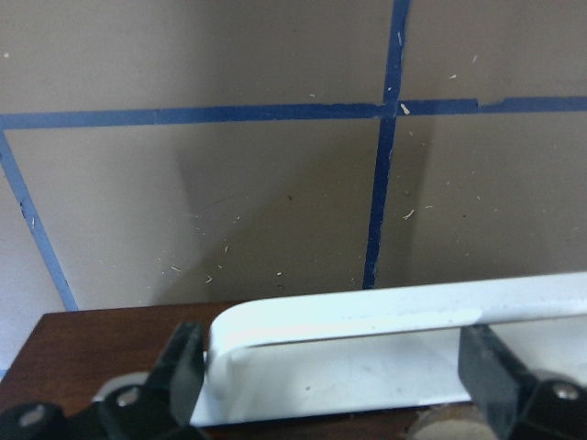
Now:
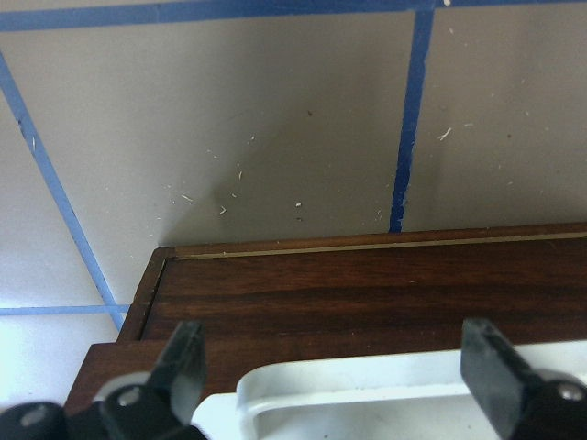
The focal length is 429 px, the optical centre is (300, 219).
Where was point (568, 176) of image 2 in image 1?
[517, 248]
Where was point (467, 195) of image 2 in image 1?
[430, 264]
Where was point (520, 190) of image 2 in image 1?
[476, 259]
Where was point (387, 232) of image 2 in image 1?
hidden
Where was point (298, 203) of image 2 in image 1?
[279, 273]
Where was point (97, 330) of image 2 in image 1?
hidden
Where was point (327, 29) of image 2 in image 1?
[305, 131]
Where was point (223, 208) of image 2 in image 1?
[209, 277]
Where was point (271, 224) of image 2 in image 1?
[253, 291]
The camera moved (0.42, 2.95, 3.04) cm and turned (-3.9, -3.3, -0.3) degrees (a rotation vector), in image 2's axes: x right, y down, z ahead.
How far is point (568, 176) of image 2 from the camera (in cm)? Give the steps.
Same point in image 1: (517, 248)
Lens distortion: small
With the camera's turn undone = (517, 248) rotated by (3.9, 3.3, 0.3) degrees = (548, 220)
Disparity in y = 220 - 176 = 44 px
Pixels from centre = 220 - 219 = 1 px
Depth = (focal length * move down - pixels from centre * move ahead) / disparity = (429 * 2.95 - 1 * 3.04) / 44 = (1265.55 - 3.04) / 44 = 1262.51 / 44 = 28.7 cm
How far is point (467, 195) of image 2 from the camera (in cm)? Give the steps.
Same point in image 1: (430, 264)
Lens distortion: small
With the camera's turn undone = (430, 264) rotated by (3.9, 3.3, 0.3) degrees = (457, 236)
Disparity in y = 236 - 195 = 41 px
Pixels from centre = 236 - 219 = 17 px
Depth = (focal length * move down - pixels from centre * move ahead) / disparity = (429 * 2.95 - 17 * 3.04) / 41 = (1265.55 - 51.68) / 41 = 1213.87 / 41 = 29.6 cm
